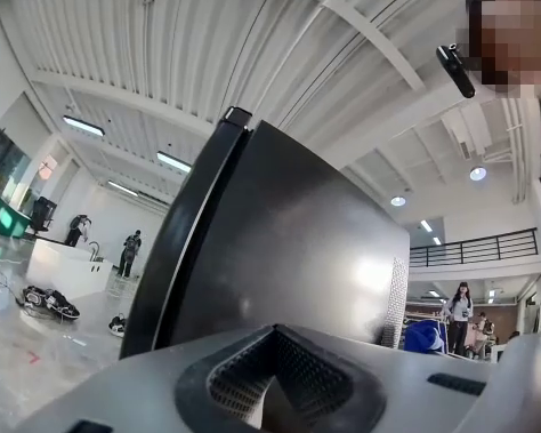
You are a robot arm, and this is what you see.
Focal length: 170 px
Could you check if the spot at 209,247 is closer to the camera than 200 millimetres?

Yes

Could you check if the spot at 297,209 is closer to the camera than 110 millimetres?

No

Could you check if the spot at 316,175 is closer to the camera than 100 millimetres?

No

